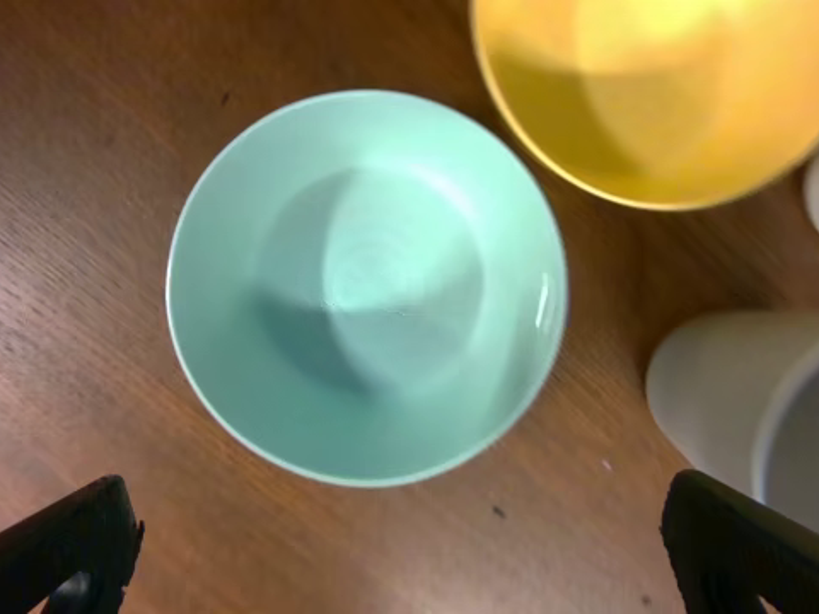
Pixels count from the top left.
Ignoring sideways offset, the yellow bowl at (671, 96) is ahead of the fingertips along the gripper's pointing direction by 15.2 centimetres.
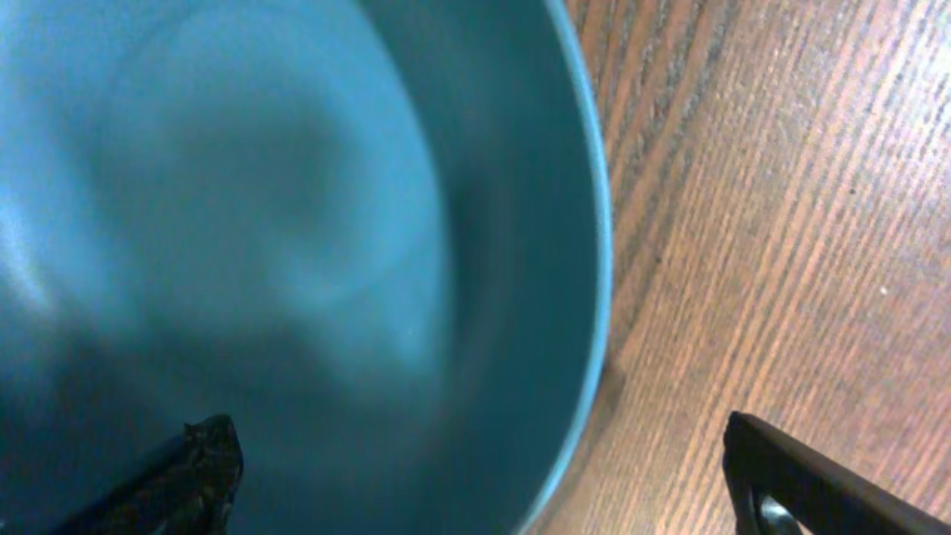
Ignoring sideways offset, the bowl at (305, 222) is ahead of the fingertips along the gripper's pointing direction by 5.9 centimetres.
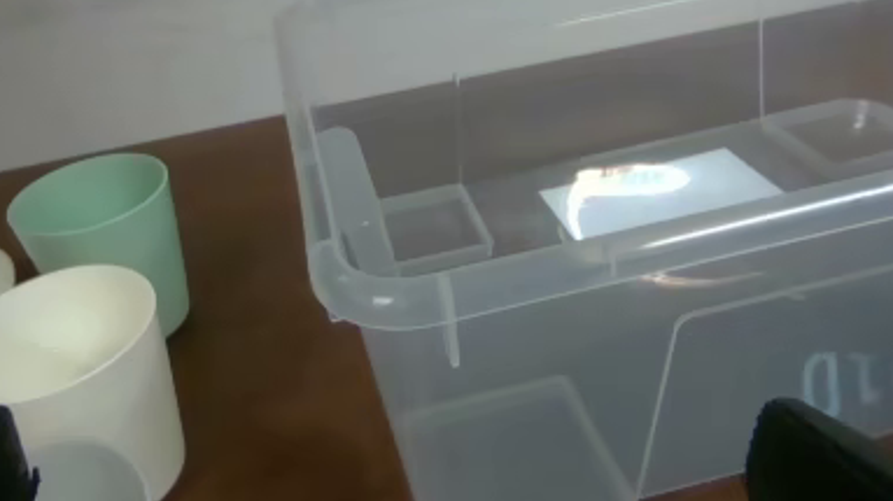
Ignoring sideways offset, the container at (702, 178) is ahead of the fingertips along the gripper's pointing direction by 33.1 centimetres.
